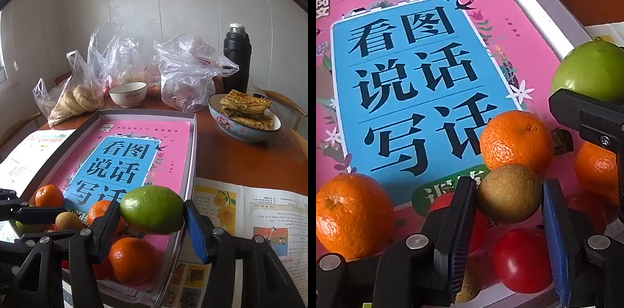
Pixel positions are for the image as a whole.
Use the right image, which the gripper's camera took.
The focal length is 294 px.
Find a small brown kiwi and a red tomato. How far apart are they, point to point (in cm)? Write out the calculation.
Small brown kiwi: pixel (508, 193), depth ≈ 11.0 cm
Red tomato: pixel (523, 260), depth ≈ 11.5 cm
Difference in the image plane ≈ 3.4 cm
Depth difference = 11.5 - 11.0 = 0.5 cm
Straight-line distance = √(difference in the image plane² + depth difference²) = √(3.4² + 0.5²) = 3.4 cm
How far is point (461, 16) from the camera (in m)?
0.231
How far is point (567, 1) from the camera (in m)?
0.287
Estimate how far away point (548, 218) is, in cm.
10.4
